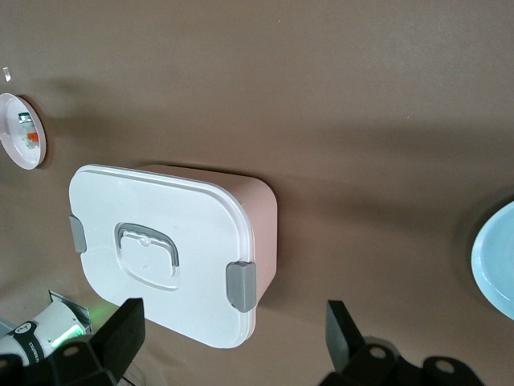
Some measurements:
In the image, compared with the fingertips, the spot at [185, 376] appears lower.
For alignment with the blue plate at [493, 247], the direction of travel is right.
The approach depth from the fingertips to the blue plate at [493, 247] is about 8 in.
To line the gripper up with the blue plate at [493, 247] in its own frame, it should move 12 in right and 1 in down.
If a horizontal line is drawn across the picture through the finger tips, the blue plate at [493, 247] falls above it.
